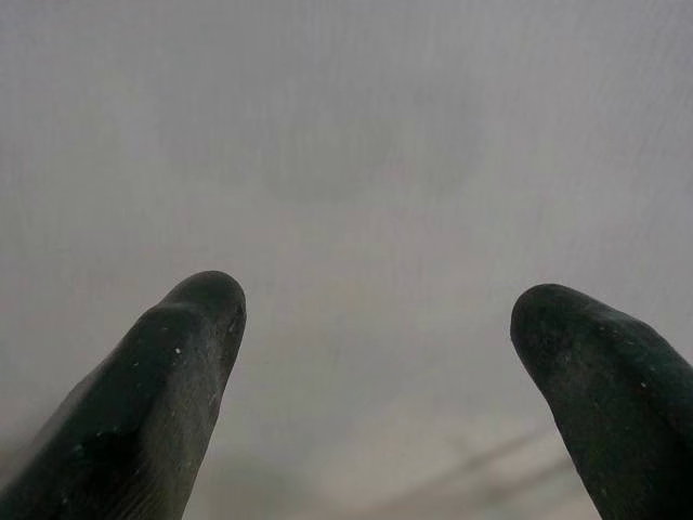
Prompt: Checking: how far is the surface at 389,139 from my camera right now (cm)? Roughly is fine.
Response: 16 centimetres

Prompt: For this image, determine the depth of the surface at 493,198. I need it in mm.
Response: 174 millimetres

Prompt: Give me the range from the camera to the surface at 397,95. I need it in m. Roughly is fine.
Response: 0.15 metres

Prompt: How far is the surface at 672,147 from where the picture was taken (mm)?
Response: 158 millimetres

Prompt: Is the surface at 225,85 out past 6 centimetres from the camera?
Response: yes

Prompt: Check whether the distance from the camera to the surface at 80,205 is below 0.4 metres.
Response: yes

